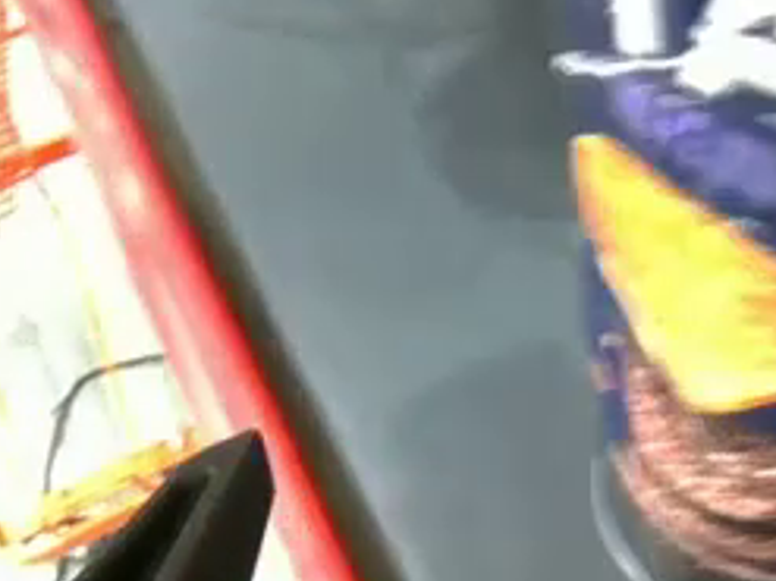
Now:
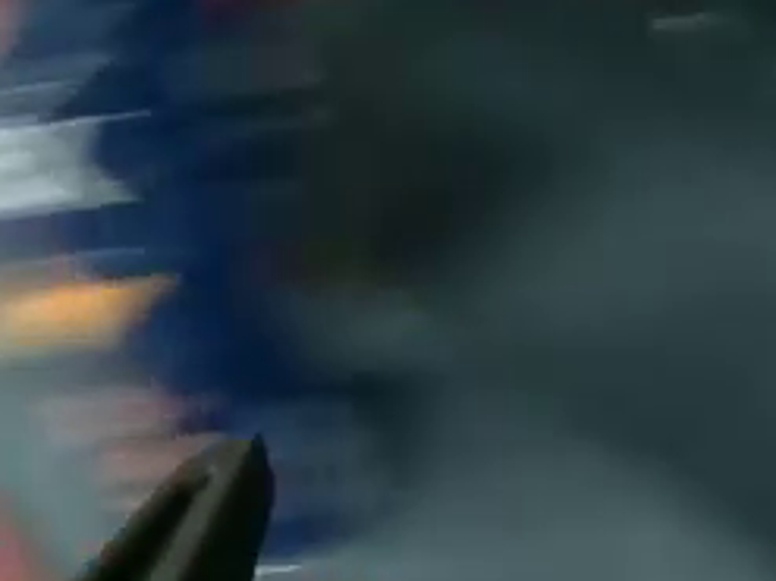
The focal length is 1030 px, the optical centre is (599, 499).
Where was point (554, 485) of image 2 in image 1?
out of view
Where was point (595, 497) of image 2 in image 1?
out of view
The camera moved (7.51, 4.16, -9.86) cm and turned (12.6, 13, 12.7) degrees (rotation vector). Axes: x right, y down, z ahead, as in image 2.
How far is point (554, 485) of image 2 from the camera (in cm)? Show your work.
Match in image 1: out of view, so can't triangulate
Estimated depth ~ 30.8 cm
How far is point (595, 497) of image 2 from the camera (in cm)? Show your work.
Match in image 1: out of view, so can't triangulate
Estimated depth ~ 30.4 cm
